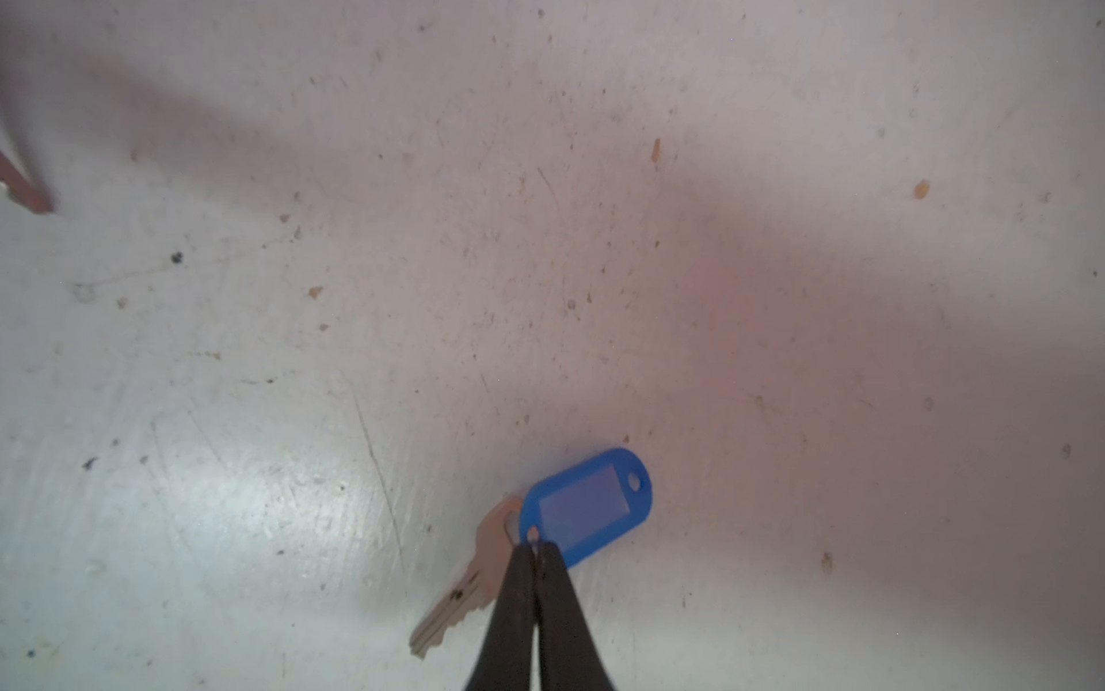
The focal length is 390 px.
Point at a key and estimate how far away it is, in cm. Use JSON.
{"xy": [473, 591], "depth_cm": 11.8}
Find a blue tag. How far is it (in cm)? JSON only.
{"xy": [593, 502], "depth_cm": 11.8}
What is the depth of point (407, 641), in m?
0.116
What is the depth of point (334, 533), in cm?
11.2
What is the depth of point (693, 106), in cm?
12.9
